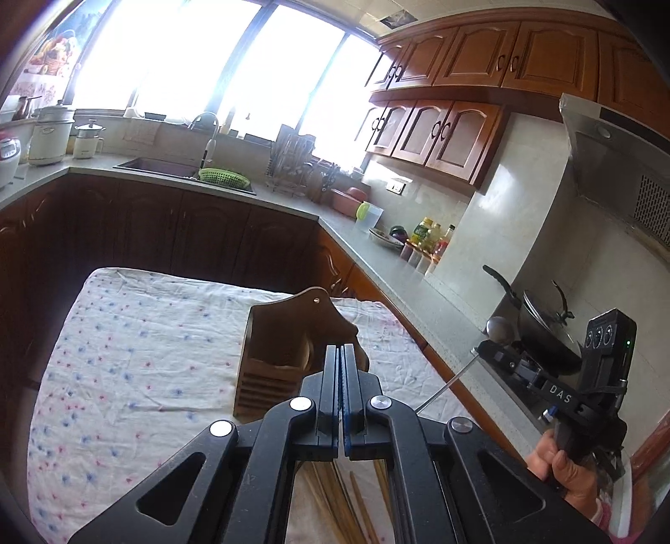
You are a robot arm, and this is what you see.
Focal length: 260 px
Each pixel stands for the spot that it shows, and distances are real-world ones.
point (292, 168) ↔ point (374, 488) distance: 62.3 inches.
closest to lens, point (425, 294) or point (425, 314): Point (425, 314).
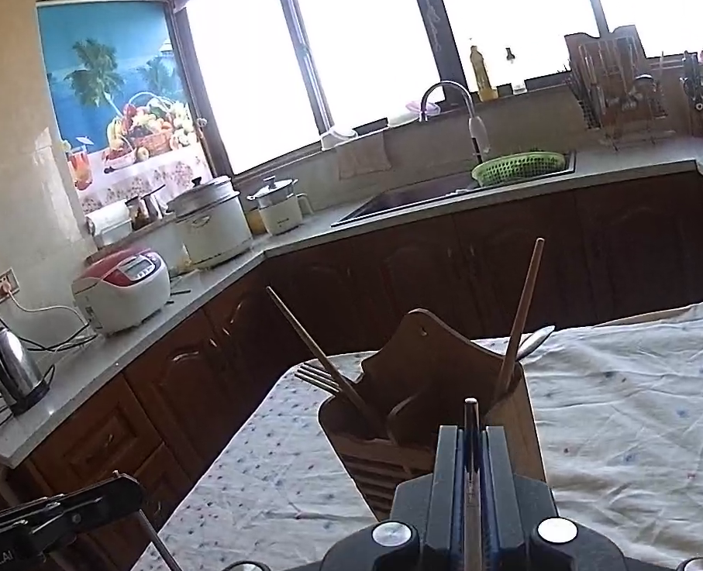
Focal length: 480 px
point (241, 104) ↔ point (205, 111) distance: 8.9 inches.
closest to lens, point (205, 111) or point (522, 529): Point (522, 529).
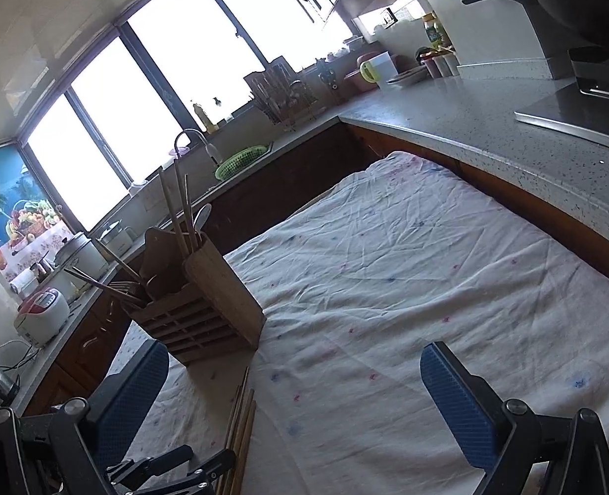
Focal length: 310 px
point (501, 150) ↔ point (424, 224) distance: 5.5 inches.
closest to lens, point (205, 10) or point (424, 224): Point (424, 224).
